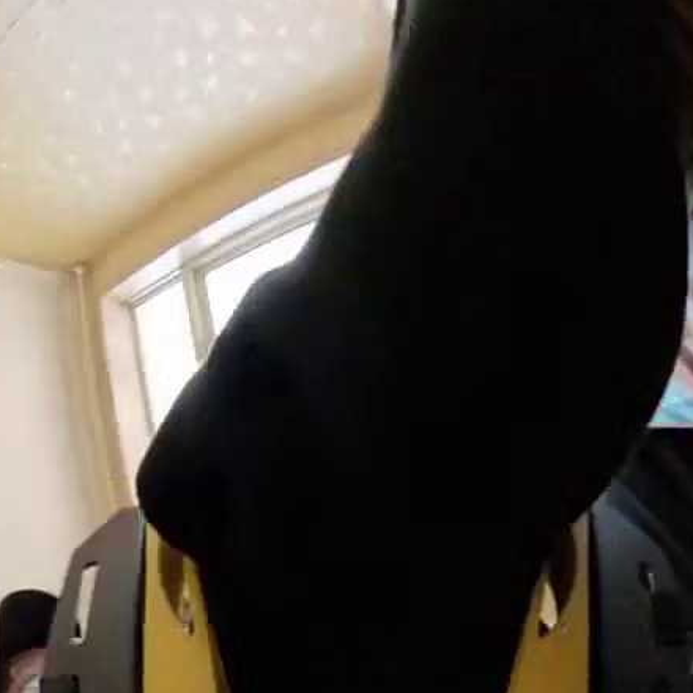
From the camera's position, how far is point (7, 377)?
2.16 m

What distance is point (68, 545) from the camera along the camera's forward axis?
208.2 centimetres

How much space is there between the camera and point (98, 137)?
1.88m

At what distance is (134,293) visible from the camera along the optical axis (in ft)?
8.94

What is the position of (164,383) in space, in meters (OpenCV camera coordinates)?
(-1.085, 0.178, 2.525)

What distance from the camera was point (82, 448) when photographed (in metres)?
2.33

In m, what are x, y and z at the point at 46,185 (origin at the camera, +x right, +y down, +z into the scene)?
(-1.543, -0.958, 2.026)

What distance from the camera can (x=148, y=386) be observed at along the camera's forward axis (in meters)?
2.57

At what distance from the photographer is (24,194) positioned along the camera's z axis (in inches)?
79.31

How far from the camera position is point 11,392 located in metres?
2.15

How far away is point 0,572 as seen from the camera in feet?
5.53
